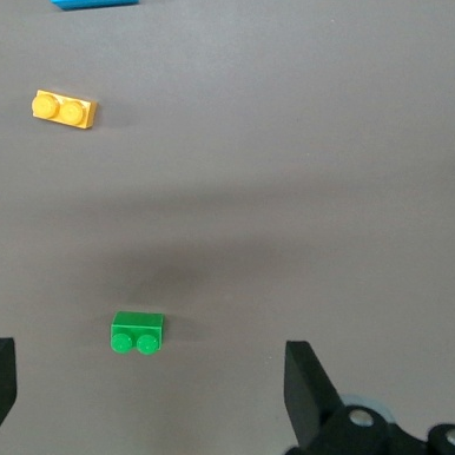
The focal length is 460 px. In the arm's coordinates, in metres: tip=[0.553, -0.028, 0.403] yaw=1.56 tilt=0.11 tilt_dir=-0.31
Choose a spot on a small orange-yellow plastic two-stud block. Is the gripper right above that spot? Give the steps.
Small orange-yellow plastic two-stud block: at (74, 112)
Spot straight below the gripper: (184, 162)
Gap right in the picture ≈ -0.120 m
Gap up in the picture ≈ 0.067 m
Picture right, in the arm's axes = (cos(yaw), sin(yaw)) = (cos(1.56), sin(1.56)) = (0.011, 1.000)
Picture up, in the arm's axes = (-sin(yaw), cos(yaw)) = (-1.000, 0.011)
Move = gap right * picture right + gap up * picture up = -0.120 * (0.011, 1.000) + 0.067 * (-1.000, 0.011) = (-0.068, -0.119) m
Target = tip + move = (0.553, -0.028) + (-0.068, -0.119) = (0.485, -0.147) m
Length of the move = sqrt((-0.068)^2 + (-0.119)^2) = 0.137 m
Lined up (within 0.02 m)? 0.137 >= 0.02, so no
